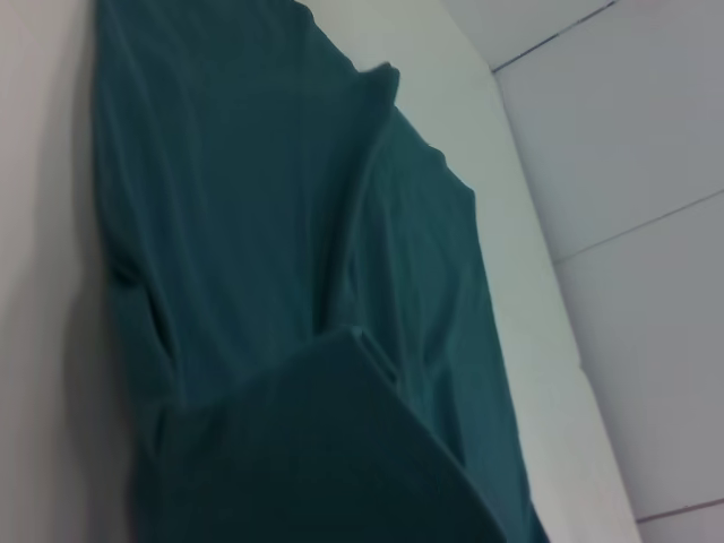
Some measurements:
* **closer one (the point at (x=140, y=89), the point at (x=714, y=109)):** The point at (x=140, y=89).
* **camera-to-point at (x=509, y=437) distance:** 59cm.
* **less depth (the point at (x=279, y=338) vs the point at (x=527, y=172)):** The point at (x=279, y=338).
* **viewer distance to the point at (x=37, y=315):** 25cm.
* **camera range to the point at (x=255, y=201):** 40cm.
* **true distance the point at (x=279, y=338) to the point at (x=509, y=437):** 30cm.
